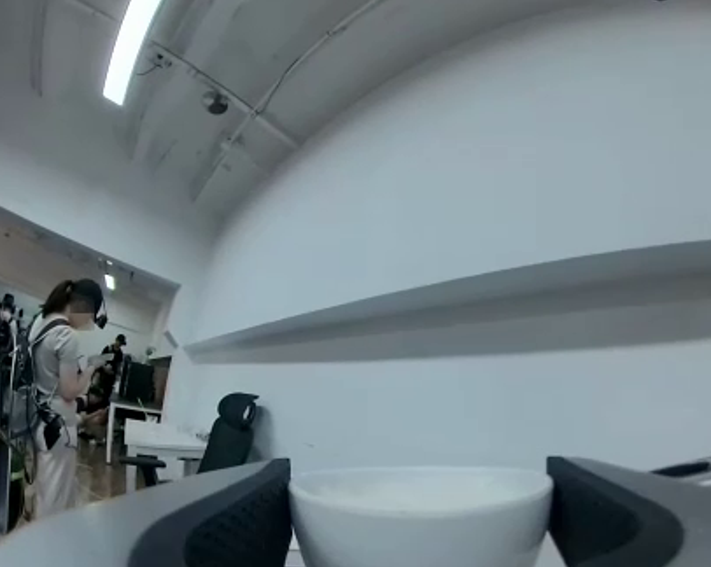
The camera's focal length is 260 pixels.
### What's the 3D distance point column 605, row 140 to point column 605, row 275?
I get 36.7 centimetres.

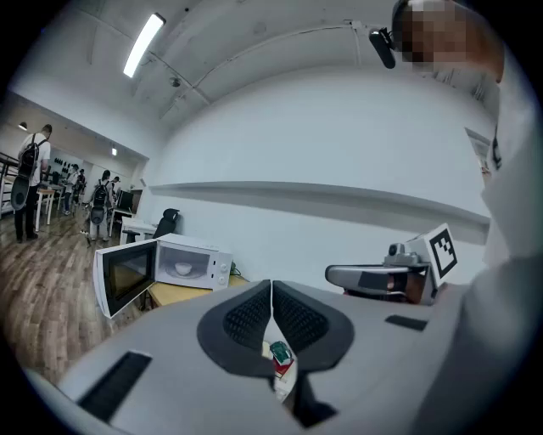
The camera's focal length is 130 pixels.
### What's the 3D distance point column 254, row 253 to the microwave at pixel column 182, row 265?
I get 51.3 centimetres.

